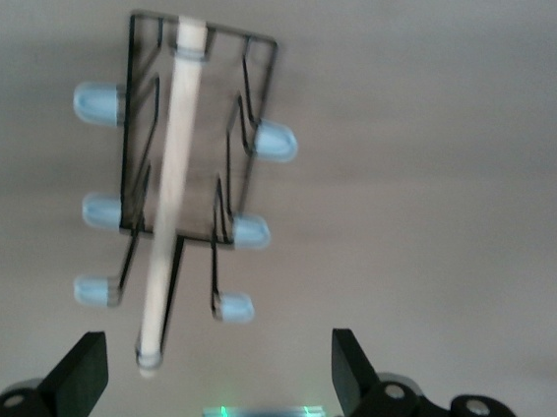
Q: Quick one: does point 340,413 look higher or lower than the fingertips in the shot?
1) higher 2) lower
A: 2
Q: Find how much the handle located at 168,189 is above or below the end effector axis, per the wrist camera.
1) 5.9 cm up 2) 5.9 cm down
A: 1
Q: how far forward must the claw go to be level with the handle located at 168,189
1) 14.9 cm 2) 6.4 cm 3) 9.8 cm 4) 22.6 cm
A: 2
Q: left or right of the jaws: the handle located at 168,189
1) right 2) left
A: 2
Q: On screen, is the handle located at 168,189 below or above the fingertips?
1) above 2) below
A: 1
